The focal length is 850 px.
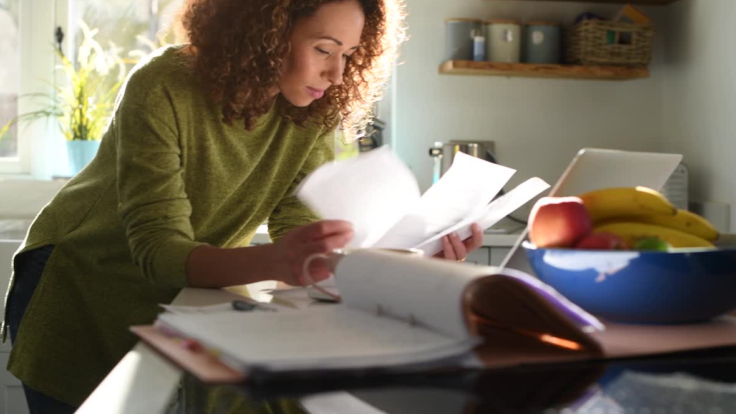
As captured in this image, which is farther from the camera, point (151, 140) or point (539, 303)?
point (151, 140)

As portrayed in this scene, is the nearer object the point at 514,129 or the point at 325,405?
the point at 325,405

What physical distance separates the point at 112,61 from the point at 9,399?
1327 mm

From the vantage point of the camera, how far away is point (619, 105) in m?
3.24

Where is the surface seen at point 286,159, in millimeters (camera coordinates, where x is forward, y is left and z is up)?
(1518, 145, 84)

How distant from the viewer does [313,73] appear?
1422 mm

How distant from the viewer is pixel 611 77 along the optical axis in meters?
3.08

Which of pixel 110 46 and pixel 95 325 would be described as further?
pixel 110 46

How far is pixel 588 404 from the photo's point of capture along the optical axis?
1.71 ft

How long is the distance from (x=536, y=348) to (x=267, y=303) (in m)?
0.31

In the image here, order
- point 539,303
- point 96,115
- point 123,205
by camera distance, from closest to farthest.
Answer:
point 539,303 → point 123,205 → point 96,115

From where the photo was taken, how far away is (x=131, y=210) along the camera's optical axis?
1.20 m

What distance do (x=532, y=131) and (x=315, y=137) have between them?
70.9 inches

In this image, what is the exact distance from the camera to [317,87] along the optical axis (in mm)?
1424

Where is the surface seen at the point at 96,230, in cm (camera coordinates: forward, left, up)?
(140, 45, -4)

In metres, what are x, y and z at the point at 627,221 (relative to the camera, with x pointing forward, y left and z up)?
(0.87, -0.26, -0.01)

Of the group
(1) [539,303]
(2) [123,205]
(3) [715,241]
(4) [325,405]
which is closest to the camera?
(4) [325,405]

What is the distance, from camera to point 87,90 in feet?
10.4

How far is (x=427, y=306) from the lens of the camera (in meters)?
0.68

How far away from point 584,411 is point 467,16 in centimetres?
274

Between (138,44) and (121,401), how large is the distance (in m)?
2.95

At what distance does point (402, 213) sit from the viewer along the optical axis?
1146mm

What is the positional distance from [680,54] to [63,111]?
2300mm
